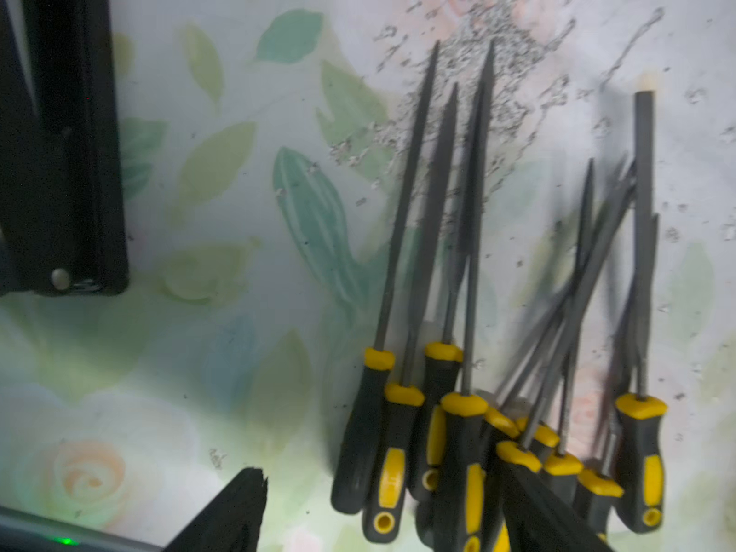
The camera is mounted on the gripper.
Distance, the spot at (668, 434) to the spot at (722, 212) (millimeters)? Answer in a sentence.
The vector from the spot at (668, 434) to the spot at (722, 212) has a length of 101 mm.

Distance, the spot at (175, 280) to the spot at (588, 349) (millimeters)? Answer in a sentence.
The vector from the spot at (175, 280) to the spot at (588, 349) has a length of 175 mm.

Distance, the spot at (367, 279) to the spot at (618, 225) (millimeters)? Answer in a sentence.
The vector from the spot at (367, 279) to the spot at (618, 225) has a length of 112 mm.

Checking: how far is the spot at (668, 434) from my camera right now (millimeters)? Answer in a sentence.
Seen from the camera, the spot at (668, 434) lies at a depth of 140 mm.

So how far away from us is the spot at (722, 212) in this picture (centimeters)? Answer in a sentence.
Looking through the camera, the spot at (722, 212) is about 13.4 cm away.

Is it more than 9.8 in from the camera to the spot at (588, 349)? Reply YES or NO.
NO

